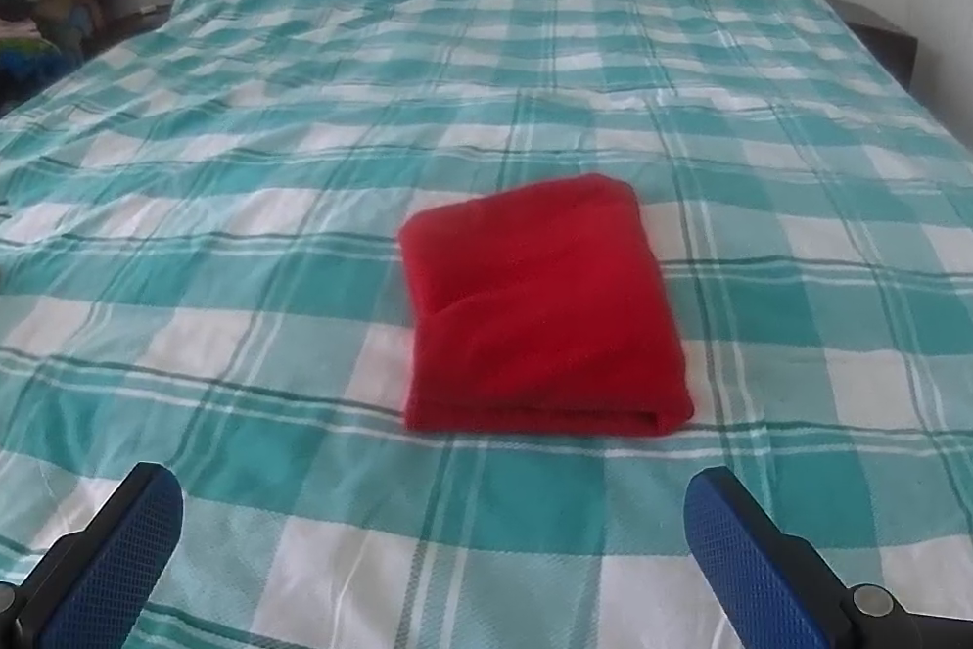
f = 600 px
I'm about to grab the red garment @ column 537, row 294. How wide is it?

approx. 175mm

